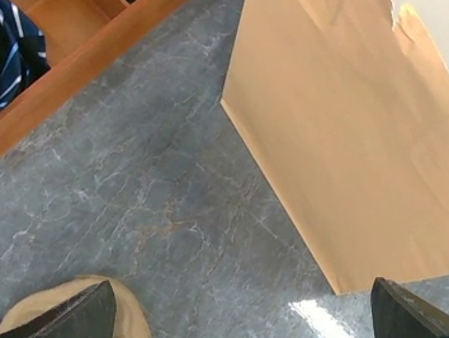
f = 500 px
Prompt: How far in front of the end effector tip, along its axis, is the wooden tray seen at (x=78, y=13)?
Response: Something like 367 millimeters.

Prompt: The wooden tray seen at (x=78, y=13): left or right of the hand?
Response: The wooden tray seen at (x=78, y=13)? left.

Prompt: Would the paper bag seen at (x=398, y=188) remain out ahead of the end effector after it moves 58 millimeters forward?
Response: Yes

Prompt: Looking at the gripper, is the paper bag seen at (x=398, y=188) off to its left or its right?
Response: Right!

